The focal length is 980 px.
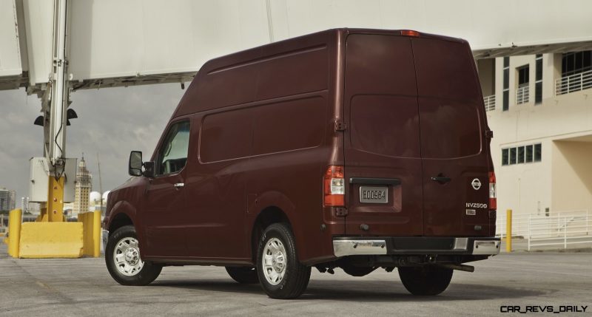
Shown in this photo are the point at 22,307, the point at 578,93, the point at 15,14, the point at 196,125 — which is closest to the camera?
the point at 22,307

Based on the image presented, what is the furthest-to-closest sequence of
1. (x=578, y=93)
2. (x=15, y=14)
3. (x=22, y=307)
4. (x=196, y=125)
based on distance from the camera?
(x=578, y=93)
(x=15, y=14)
(x=196, y=125)
(x=22, y=307)

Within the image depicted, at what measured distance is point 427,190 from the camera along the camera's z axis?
32.3 ft

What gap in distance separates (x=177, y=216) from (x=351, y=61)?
3.30m

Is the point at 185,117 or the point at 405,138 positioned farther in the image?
the point at 185,117

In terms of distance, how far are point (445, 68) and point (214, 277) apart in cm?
613

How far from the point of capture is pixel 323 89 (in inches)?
384

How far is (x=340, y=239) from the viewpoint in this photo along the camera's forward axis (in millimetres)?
9375

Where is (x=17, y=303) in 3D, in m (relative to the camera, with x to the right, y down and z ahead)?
(-2.74, 1.43, 9.64)

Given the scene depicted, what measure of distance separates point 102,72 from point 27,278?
12.1m

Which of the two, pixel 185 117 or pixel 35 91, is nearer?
pixel 185 117

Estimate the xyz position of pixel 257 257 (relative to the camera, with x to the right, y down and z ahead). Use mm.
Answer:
(-403, 1049, 10367)

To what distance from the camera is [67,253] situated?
22109mm

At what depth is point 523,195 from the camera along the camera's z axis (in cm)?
4791

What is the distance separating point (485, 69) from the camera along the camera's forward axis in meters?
55.9

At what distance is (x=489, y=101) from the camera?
176 feet

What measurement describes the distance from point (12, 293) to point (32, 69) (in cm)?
1439

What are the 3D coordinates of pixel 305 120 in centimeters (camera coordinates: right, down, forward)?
(9, -39, 988)

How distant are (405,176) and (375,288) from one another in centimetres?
303

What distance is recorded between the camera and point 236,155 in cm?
1084

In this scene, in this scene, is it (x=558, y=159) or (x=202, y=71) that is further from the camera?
(x=558, y=159)

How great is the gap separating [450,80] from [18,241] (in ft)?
47.7

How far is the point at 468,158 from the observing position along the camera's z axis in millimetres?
10172
